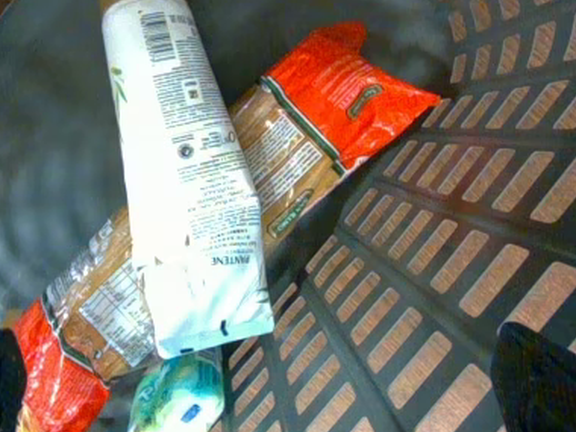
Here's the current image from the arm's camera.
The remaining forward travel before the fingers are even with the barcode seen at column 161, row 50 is 18.8 cm.
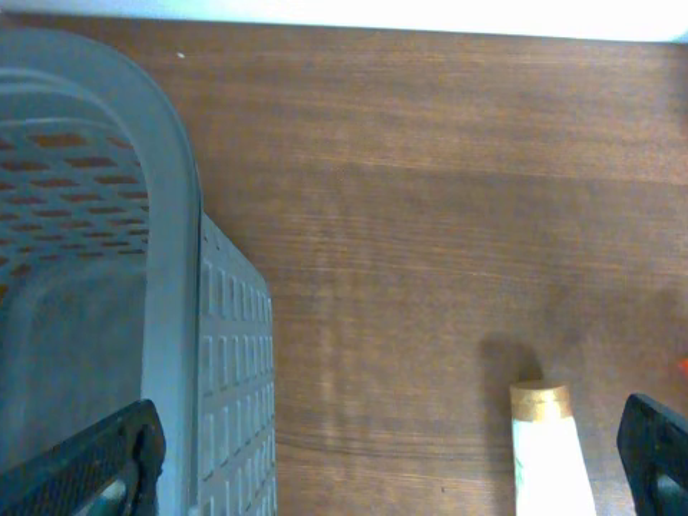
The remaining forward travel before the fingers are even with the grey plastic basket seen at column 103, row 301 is 29.8 cm.
